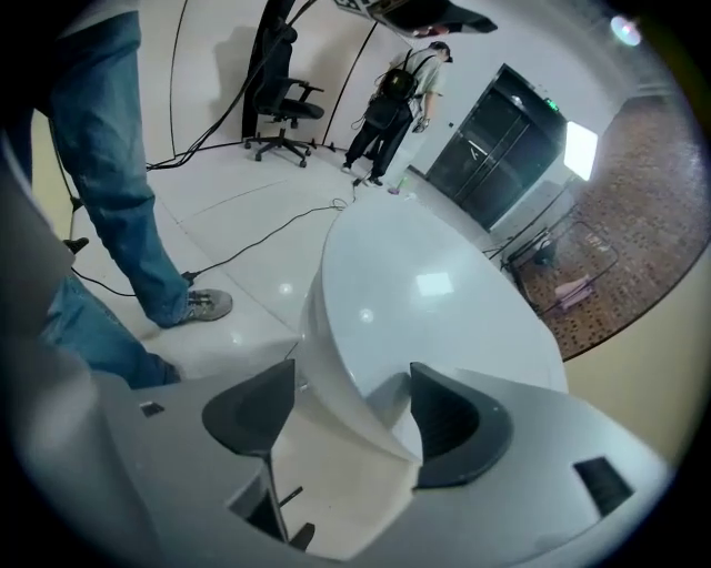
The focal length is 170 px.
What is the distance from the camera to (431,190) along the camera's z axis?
289.6cm

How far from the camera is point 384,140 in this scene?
1336 mm

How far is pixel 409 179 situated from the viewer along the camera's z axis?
2.567m

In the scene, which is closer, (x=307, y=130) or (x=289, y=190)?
(x=289, y=190)

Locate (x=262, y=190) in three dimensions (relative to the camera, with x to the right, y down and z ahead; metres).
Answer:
(-0.553, -0.576, 0.922)

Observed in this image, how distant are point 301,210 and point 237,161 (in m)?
0.828

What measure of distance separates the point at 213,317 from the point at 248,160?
4.499 ft

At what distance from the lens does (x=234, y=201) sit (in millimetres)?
777

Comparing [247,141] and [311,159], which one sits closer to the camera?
[247,141]

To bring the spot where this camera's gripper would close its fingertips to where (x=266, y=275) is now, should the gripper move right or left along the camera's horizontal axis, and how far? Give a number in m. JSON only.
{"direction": "left", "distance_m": 0.319}

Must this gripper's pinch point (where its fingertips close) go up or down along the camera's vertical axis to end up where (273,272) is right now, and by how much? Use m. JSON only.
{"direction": "up", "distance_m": 0.087}

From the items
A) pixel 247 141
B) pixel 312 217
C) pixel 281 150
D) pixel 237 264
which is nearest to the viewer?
pixel 237 264

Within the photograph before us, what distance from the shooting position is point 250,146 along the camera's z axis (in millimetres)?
1234

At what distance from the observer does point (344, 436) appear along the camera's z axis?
15.60 inches

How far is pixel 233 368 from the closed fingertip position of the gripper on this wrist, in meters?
0.476

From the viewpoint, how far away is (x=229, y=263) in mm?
574

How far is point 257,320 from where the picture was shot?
1.651ft

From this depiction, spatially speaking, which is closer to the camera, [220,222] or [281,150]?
[220,222]

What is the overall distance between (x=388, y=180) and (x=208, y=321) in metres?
2.152

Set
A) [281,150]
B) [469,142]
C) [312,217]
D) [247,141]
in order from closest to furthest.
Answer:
1. [312,217]
2. [247,141]
3. [281,150]
4. [469,142]

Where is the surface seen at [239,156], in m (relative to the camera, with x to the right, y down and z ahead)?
(-0.942, -1.060, 1.083)

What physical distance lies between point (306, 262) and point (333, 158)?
1.817 meters

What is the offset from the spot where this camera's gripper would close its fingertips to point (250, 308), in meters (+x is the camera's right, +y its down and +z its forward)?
(-0.327, 0.042, 0.407)

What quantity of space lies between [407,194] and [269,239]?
179.9cm

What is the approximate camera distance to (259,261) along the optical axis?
2.090 ft

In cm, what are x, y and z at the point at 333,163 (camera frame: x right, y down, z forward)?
(-18.1, -133.0, 167.4)

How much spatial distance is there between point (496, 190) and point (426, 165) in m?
1.613
